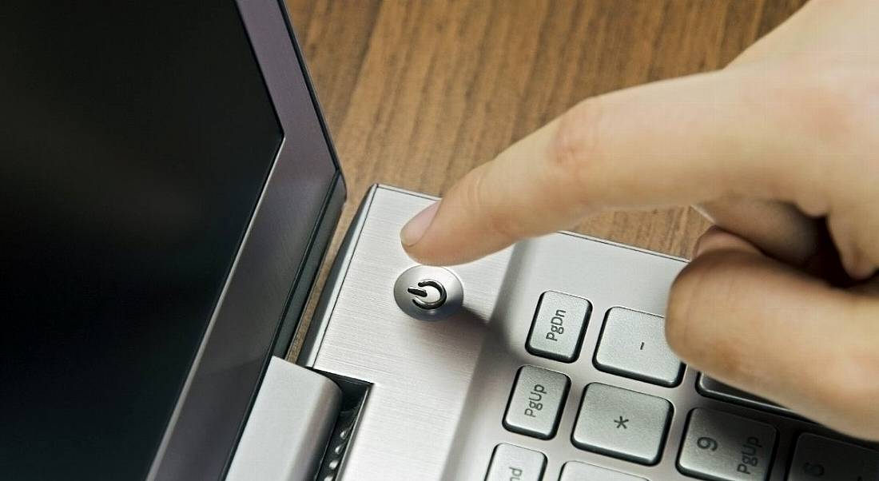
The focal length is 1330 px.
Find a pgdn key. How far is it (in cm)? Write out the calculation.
Position in the image: (558, 326)
Endpoints: (546, 357), (571, 296)
Apparent size = sqrt((571 - 546)**2 + (357 - 296)**2) = 66 px
Actual size ~ 1.1 cm
Distance from the camera = focal length * actual size / apparent size = 1330 * 1.1 / 66 = 22.2 cm
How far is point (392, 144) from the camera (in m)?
0.26
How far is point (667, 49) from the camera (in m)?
0.27
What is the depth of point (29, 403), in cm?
17.9
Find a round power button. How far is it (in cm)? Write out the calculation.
Position in the image: (428, 293)
Endpoints: (394, 288), (463, 296)
Apparent size = sqrt((463 - 394)**2 + (296 - 288)**2) = 69 px
Actual size ~ 1.2 cm
Distance from the camera = focal length * actual size / apparent size = 1330 * 1.2 / 69 = 23.1 cm
